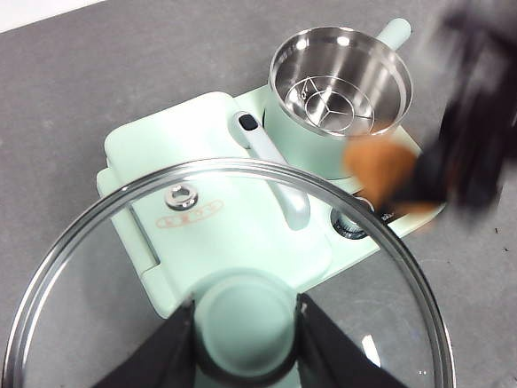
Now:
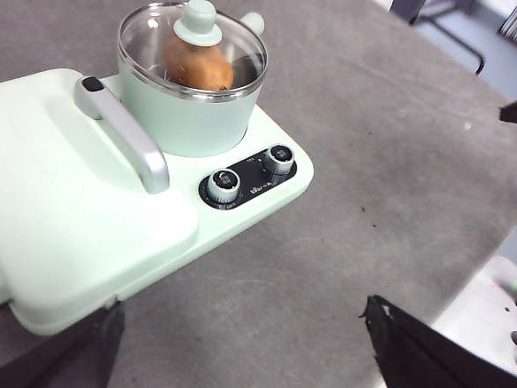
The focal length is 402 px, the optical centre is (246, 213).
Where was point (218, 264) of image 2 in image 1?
[342, 281]
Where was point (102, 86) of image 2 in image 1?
[256, 124]
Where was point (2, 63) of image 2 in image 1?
[155, 68]
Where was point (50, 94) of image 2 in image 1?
[206, 123]
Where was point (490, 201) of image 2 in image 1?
out of view
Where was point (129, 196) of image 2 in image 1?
[273, 230]
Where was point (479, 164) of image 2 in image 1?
out of view
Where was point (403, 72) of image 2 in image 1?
out of view
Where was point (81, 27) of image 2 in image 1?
[221, 23]
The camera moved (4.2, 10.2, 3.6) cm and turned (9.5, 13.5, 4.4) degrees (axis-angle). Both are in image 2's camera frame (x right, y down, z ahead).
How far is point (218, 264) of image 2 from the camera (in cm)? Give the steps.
Match in image 1: (342, 281)
Lens distortion: small
With the camera's turn undone = (342, 281) rotated by (-9.5, -13.5, -4.4) degrees = (255, 345)
Disparity in y = 345 - 264 = 81 px
Pixels from centre = 345 - 213 = 132 px
Depth = (focal length · move down - pixels from centre · move ahead) / disparity = (402 · 10.2 - 132 · 3.6) / 81 = (4100.4 - 475.2) / 81 = 3625.2 / 81 = 44.8 cm
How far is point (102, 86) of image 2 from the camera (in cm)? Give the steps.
Match in image 1: (256, 124)
Lens distortion: small
With the camera's turn undone = (256, 124) rotated by (-9.5, -13.5, -4.4) degrees = (156, 194)
Disparity in y = 194 - 86 = 108 px
Pixels from centre = 194 - 213 = -19 px
Depth = (focal length · move down - pixels from centre · move ahead) / disparity = (402 · 10.2 - (-19) · 3.6) / 108 = (4100.4 - (-68.4)) / 108 = 4168.8 / 108 = 38.6 cm
